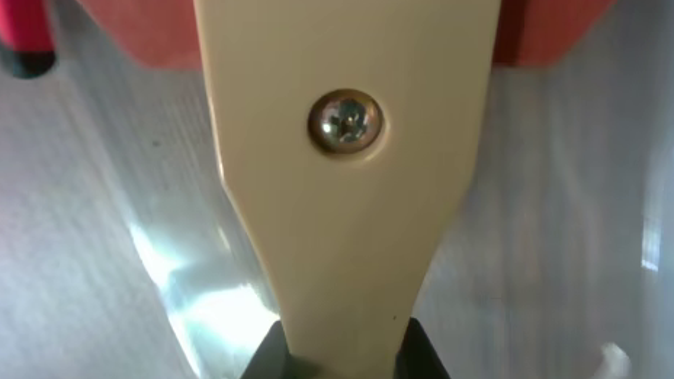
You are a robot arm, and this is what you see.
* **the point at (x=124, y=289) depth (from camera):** 17 cm.
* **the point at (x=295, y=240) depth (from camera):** 6 cm.
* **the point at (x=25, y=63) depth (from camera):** 11 cm.
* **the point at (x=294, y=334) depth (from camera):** 7 cm.
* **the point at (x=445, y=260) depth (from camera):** 15 cm.
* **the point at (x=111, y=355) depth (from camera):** 19 cm.
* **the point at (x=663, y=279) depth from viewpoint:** 15 cm.
